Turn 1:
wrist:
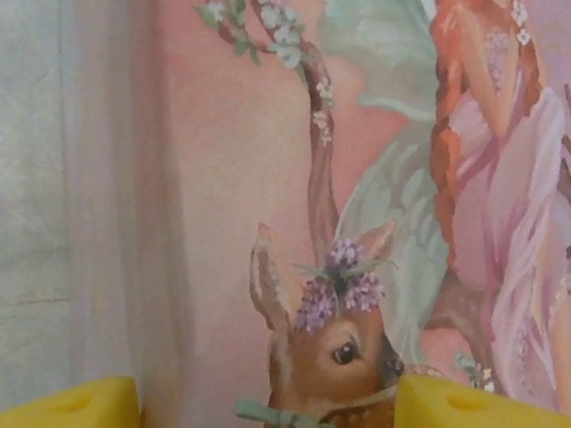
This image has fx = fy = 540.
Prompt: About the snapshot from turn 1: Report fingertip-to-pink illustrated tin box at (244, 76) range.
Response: 5.6 cm

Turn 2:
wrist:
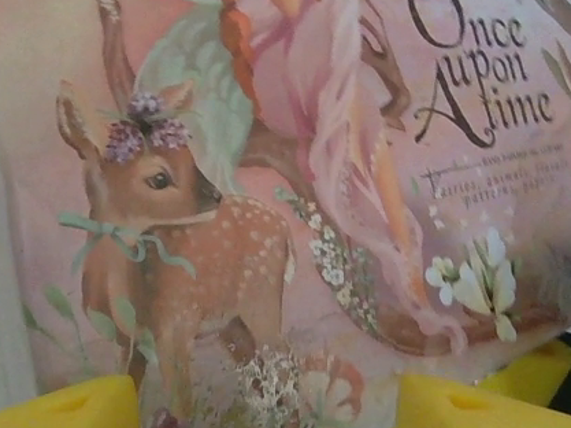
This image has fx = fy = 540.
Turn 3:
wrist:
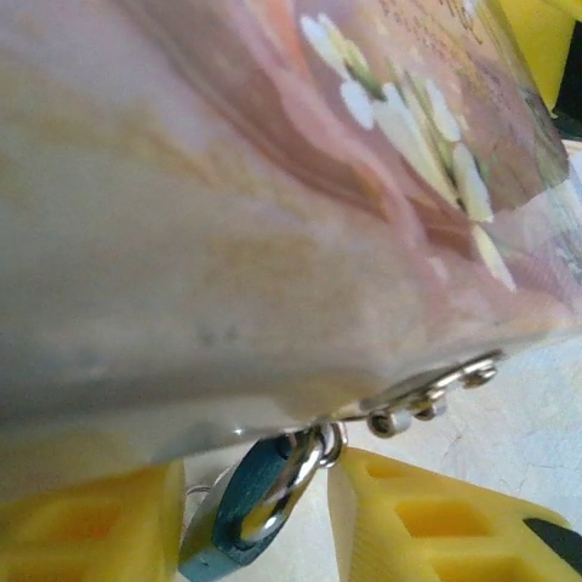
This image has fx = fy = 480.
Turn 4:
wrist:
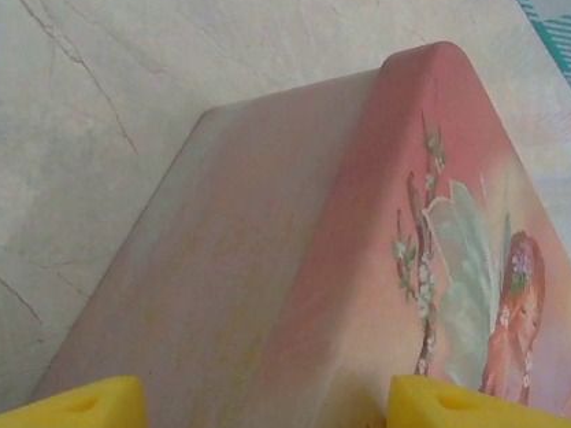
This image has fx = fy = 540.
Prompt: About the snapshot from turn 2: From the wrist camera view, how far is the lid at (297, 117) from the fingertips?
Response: 6.6 cm

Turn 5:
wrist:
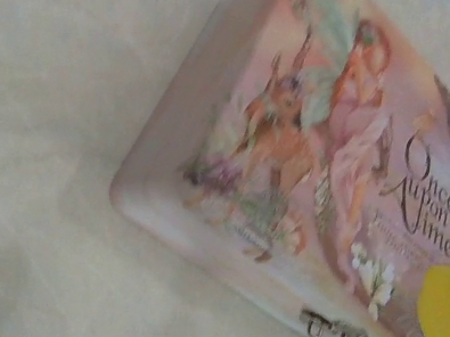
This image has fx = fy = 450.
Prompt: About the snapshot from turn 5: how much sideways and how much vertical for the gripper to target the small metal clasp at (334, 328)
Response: 7.3 cm to the right, then 12.3 cm down

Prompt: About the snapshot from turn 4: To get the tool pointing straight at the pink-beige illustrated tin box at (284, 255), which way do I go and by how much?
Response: 0.4 cm to the right, then 1.3 cm up

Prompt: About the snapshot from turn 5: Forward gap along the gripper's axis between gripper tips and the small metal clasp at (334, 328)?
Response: 9.0 cm

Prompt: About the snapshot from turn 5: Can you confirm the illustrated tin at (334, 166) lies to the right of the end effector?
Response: yes

